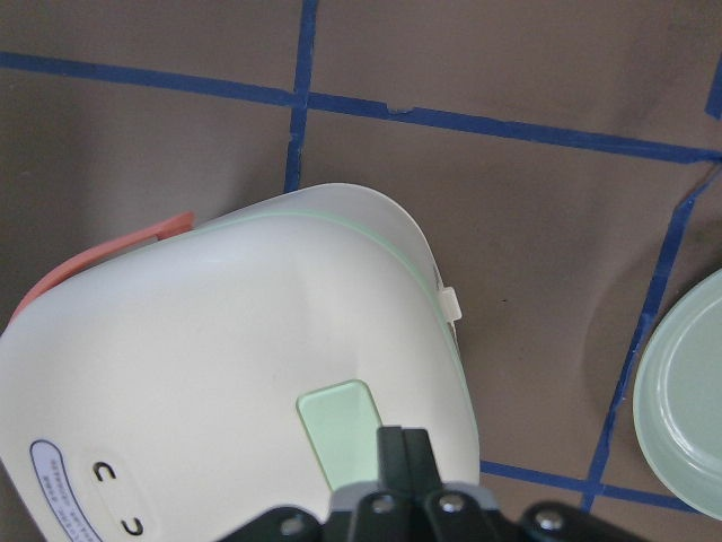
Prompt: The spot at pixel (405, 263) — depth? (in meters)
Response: 0.190 metres

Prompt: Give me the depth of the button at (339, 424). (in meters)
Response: 0.176 metres

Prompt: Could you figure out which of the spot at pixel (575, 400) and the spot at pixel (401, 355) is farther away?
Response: the spot at pixel (575, 400)

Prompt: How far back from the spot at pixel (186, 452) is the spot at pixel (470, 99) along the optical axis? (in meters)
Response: 0.132 metres

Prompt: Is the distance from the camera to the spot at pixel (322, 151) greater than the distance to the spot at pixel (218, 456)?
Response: yes

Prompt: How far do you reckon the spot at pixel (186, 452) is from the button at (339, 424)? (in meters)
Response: 0.057 metres

